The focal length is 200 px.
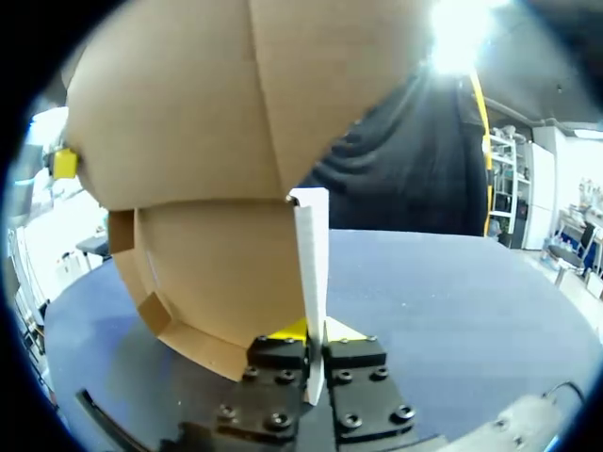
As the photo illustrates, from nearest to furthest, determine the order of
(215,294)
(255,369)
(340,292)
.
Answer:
1. (255,369)
2. (215,294)
3. (340,292)

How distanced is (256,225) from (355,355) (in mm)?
84

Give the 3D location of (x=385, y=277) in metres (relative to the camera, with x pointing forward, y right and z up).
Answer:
(0.297, 0.112, -0.056)

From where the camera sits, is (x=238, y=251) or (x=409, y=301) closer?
(x=238, y=251)

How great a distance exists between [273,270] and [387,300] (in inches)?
7.12

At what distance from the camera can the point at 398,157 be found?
2.205ft

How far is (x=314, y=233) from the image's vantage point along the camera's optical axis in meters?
0.072

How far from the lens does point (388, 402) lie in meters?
0.044

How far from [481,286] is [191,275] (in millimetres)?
386

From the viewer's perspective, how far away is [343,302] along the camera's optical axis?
24.2 centimetres

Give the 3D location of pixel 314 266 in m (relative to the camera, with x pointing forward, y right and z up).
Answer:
(0.076, 0.000, -0.010)

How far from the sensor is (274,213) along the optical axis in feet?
0.340

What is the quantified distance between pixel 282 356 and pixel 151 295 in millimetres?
196

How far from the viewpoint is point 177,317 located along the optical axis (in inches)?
6.88

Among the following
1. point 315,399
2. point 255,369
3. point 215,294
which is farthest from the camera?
point 215,294

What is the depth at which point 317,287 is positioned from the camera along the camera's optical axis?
0.079 m

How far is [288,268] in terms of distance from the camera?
0.375ft

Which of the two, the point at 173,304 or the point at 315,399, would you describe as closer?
the point at 315,399

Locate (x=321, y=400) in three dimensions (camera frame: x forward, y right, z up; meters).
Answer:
(0.114, 0.005, -0.120)

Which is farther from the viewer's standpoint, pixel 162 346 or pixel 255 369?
pixel 162 346

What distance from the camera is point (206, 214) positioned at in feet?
0.370

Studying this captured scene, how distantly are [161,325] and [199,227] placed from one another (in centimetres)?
15.3

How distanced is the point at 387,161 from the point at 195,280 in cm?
75.3
